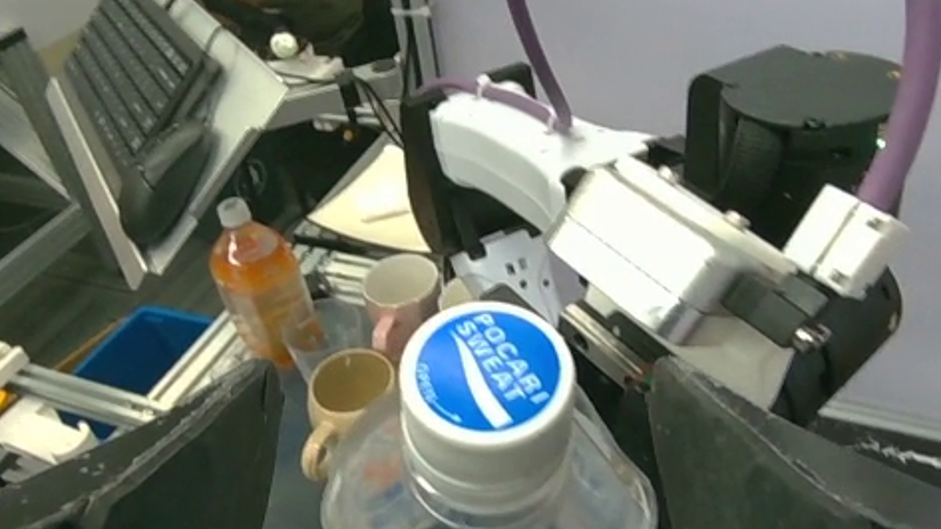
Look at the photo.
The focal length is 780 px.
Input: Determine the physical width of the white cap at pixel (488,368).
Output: around 1.1 inches
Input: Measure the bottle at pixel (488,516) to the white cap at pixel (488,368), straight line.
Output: around 1.1 inches
